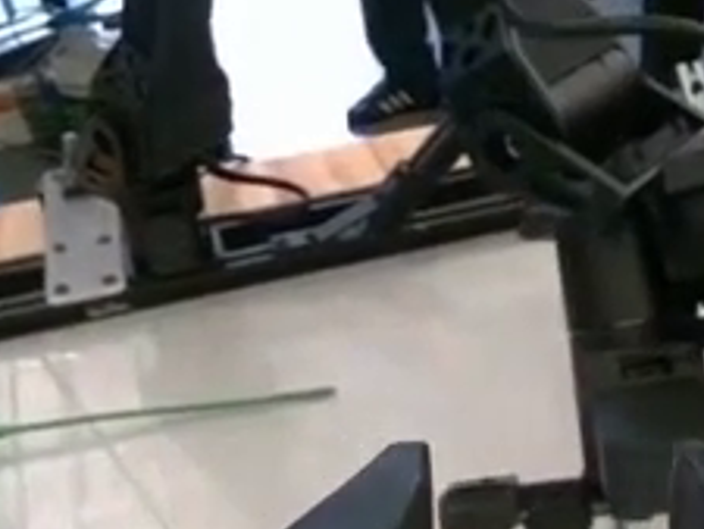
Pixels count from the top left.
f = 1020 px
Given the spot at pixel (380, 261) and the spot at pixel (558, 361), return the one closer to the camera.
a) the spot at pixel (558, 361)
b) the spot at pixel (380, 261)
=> a
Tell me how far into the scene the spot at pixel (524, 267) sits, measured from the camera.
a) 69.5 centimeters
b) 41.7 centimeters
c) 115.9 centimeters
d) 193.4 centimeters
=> a
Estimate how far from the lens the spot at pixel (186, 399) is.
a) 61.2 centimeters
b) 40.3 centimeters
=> a
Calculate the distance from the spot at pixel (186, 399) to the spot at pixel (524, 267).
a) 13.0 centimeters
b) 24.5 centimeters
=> b
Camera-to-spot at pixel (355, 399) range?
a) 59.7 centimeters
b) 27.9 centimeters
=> a
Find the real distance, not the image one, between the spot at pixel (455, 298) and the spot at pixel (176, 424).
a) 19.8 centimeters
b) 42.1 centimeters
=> a
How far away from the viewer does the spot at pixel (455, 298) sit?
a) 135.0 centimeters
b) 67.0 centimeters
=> b
